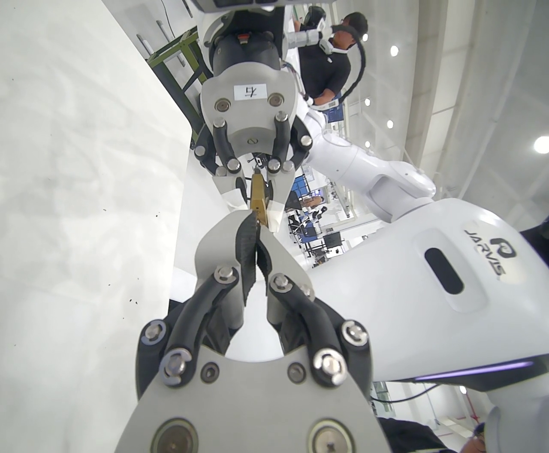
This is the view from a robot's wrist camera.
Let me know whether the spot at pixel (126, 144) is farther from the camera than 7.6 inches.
Yes.
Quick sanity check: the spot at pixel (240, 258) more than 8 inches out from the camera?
No.
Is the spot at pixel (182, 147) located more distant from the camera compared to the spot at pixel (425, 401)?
No.
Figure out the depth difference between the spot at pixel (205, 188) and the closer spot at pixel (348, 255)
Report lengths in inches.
62.2 inches.
